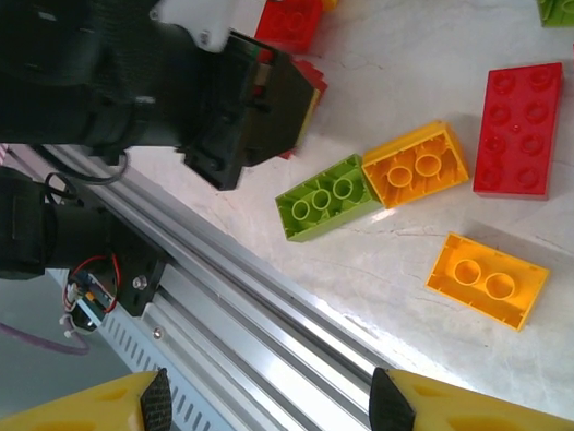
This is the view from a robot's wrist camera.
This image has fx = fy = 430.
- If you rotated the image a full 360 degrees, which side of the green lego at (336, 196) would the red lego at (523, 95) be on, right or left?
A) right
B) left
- A
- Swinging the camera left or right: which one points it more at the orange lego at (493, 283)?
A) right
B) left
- A
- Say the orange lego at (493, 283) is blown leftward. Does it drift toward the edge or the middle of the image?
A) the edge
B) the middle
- B
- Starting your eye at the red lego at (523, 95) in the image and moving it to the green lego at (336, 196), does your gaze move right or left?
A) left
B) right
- A
